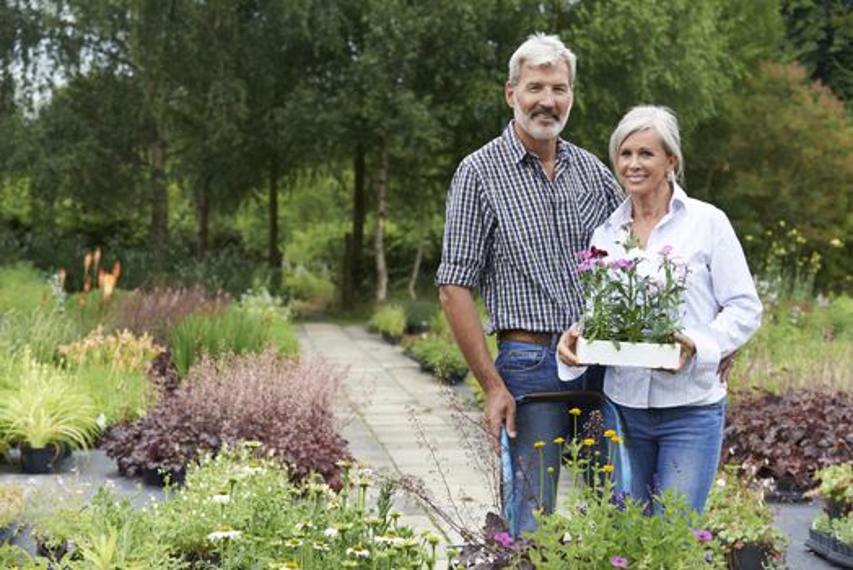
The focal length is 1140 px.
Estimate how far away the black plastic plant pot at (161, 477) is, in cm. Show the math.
Edge pixels: (140, 477), (185, 477)
Real size ≈ 23.4 cm
Size in the image = 185 − 140 = 45 px
Depth = focal length × real size ÷ size in the image = 1140 × 23.4 ÷ 45 = 592.8 cm
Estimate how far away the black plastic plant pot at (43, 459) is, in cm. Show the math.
Edge pixels: (20, 457), (62, 457)
Real size ≈ 23.2 cm
Size in the image = 62 − 20 = 42 px
Depth = focal length × real size ÷ size in the image = 1140 × 23.2 ÷ 42 = 629.7 cm
